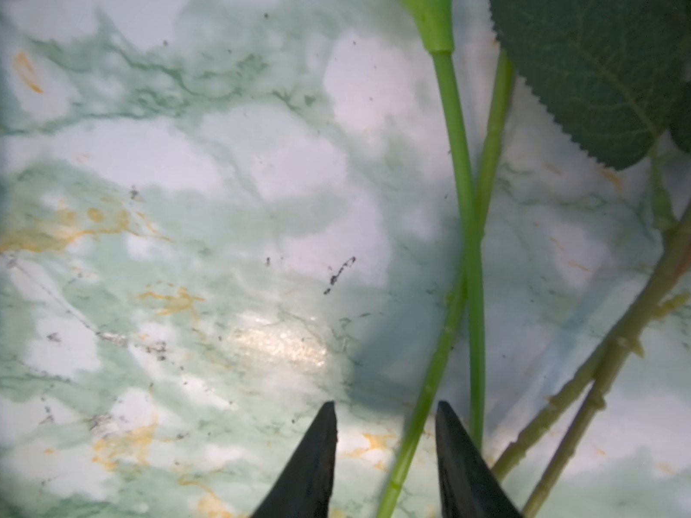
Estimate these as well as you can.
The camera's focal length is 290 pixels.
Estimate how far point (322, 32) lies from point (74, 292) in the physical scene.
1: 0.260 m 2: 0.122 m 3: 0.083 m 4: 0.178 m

2

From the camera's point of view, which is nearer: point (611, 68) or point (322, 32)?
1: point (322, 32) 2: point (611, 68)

2

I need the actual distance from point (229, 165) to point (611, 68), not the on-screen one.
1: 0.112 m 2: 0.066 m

1

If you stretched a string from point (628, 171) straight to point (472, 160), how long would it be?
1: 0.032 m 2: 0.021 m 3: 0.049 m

3

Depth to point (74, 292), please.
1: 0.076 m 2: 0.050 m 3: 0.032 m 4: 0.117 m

4

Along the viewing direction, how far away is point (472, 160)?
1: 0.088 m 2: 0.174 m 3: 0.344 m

1

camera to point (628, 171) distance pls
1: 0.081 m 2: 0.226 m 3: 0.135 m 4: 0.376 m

1

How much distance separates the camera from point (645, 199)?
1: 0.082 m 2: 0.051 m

1

